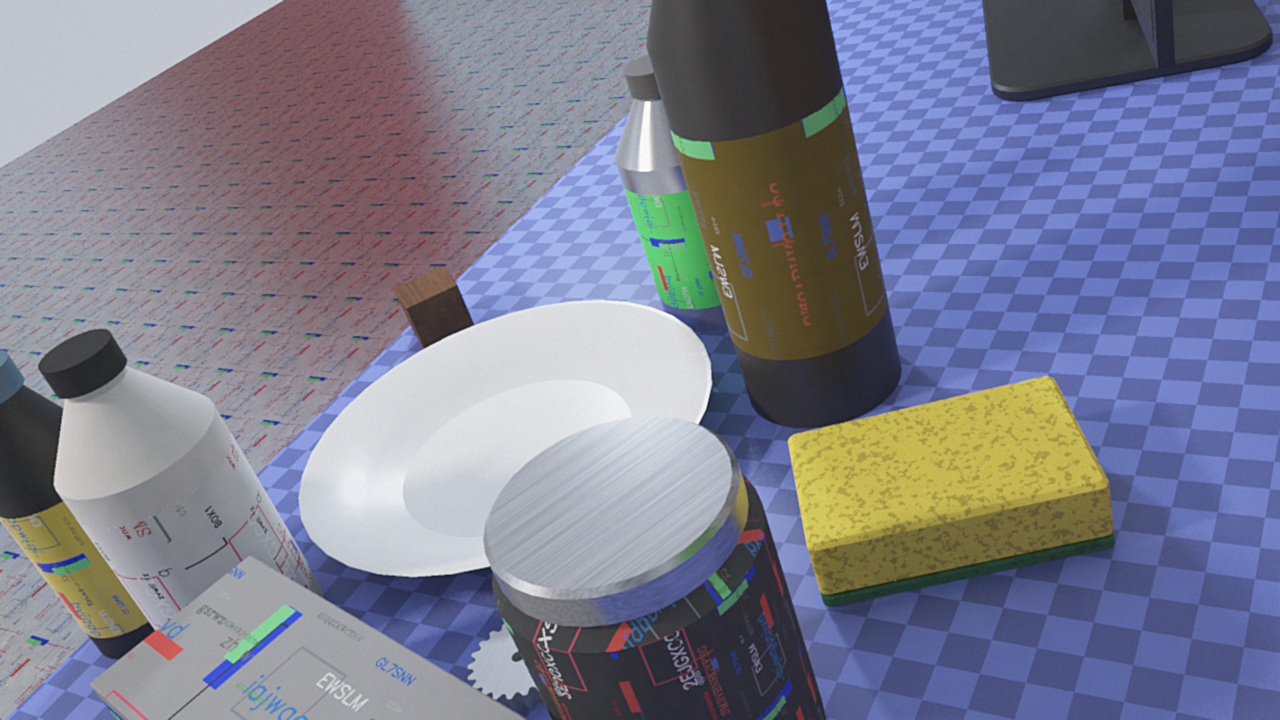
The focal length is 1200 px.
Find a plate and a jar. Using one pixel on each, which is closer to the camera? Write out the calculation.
Plate: pixel (484, 424), depth ~ 63.7 cm
Jar: pixel (647, 580), depth ~ 33.1 cm
Comparison: 33.1 < 63.7
Answer: jar
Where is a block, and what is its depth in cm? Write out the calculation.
Pixel: (434, 307)
Opposite edges: (408, 319), (461, 294)
Apparent size = sqrt((461 - 408)**2 + (319 - 294)**2) = 59 px
Real size ~ 3.4 cm
Distance = focal length * real size / apparent size = 1200 * 3.4 / 59 = 69.2 cm
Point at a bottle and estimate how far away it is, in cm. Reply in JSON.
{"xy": [158, 480], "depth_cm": 47.6}
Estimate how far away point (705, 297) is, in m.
0.645
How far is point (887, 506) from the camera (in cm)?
45.4
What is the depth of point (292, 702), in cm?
40.1
